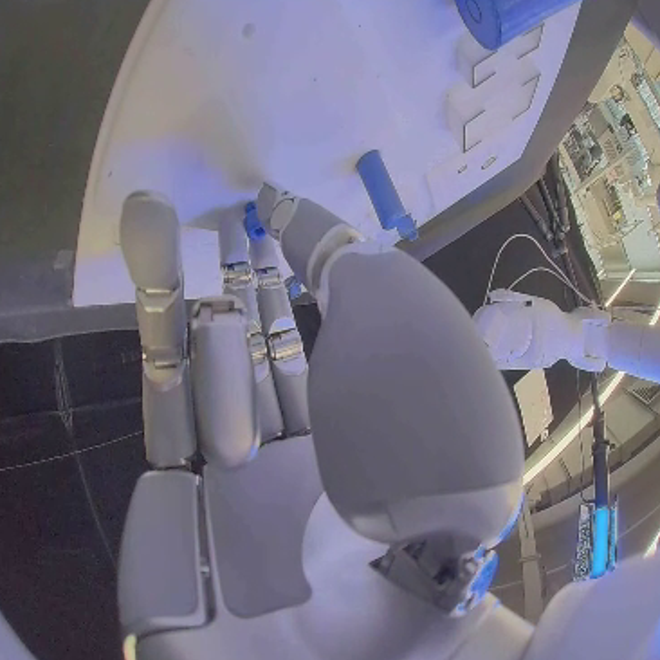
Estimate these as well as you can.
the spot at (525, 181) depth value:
447 mm
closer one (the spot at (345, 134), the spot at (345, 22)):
the spot at (345, 22)
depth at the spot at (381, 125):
125 mm
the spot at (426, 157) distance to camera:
176 mm
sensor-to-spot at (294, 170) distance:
134 mm
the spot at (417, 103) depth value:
116 mm
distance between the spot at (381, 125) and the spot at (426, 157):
74 mm
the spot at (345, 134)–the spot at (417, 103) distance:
49 mm
